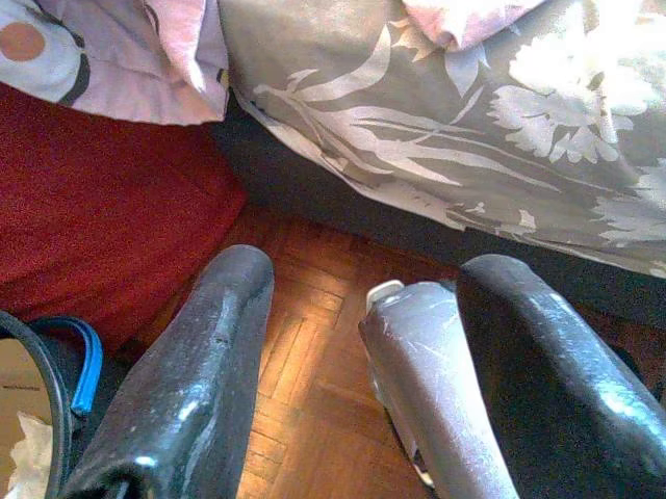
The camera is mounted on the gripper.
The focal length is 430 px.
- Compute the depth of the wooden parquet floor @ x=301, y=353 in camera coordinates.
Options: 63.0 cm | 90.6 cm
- 63.0 cm
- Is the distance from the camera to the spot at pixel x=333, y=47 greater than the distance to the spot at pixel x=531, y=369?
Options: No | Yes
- Yes
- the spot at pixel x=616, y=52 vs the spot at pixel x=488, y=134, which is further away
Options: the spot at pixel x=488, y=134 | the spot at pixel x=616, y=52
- the spot at pixel x=488, y=134
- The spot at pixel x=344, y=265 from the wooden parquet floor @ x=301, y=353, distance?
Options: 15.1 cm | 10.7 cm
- 15.1 cm
